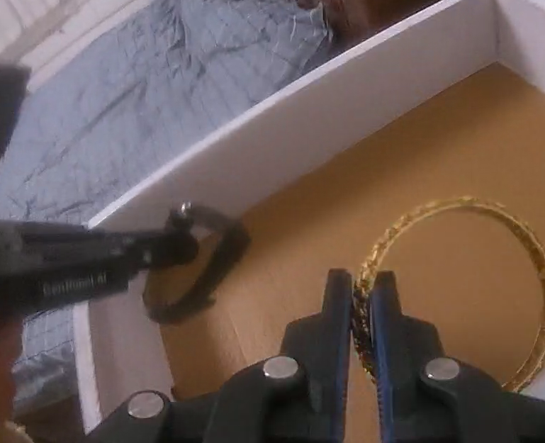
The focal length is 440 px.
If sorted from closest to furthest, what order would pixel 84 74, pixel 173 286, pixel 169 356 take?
1. pixel 169 356
2. pixel 173 286
3. pixel 84 74

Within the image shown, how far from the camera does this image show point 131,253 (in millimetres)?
213

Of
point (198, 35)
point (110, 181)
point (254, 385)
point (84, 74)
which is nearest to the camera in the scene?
point (254, 385)

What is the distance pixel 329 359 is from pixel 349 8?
62.2 centimetres

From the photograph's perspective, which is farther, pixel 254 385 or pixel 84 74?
pixel 84 74

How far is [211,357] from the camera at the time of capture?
371 mm

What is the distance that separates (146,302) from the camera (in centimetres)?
43.1

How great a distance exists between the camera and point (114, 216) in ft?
1.290

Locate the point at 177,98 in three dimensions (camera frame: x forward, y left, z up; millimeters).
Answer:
(1225, 287, 347)

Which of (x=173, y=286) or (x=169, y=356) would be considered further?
(x=173, y=286)

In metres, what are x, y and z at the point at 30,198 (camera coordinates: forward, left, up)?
(1.364, 0.856, 0.051)

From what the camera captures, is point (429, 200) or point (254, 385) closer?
point (254, 385)

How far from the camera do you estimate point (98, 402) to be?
27.7 centimetres

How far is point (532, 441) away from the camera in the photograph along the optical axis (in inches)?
2.44

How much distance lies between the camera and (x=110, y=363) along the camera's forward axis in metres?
0.320

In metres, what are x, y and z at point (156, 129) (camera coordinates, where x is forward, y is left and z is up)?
(1.188, 0.333, 0.249)

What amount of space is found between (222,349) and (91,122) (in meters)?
1.304

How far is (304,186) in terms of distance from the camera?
1.401 ft

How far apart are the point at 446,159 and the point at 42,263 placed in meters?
0.331

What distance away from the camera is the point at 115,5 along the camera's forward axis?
2.717 meters

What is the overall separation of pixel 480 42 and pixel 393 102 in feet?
0.371

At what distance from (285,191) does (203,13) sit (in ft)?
3.763

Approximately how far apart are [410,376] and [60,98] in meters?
2.033
